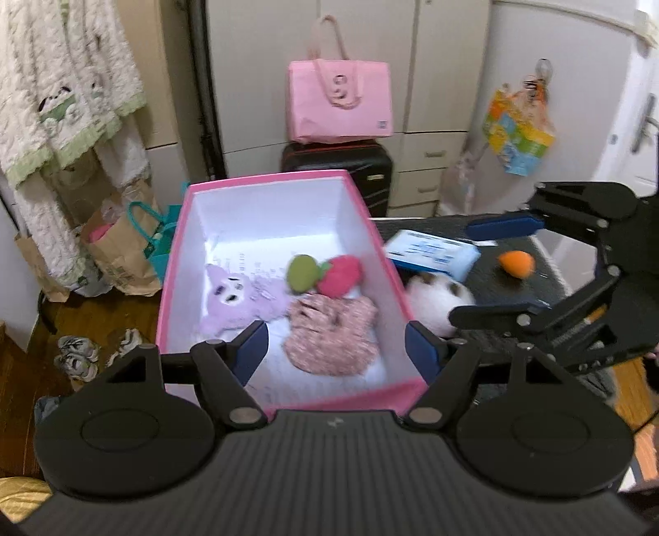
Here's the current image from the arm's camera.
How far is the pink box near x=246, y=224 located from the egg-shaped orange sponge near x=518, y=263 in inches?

I get 15.5 in.

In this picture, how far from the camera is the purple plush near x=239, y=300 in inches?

Maybe 12.6 in.

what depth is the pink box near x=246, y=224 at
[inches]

16.2 in or so.

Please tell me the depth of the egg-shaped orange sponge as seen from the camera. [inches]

Somewhere near 15.4 in.

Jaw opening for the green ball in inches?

1.5 in

